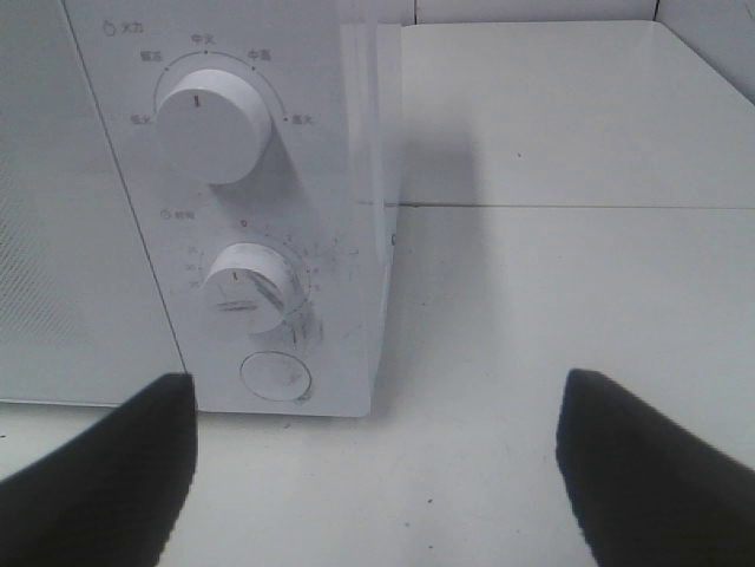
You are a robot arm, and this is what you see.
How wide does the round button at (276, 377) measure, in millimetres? Somewhere near 35 mm.
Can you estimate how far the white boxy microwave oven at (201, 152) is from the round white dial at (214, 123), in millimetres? 13 mm
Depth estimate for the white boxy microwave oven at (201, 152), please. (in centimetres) Around 20.9 cm.
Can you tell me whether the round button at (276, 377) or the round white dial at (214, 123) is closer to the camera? Pretty sure it's the round white dial.
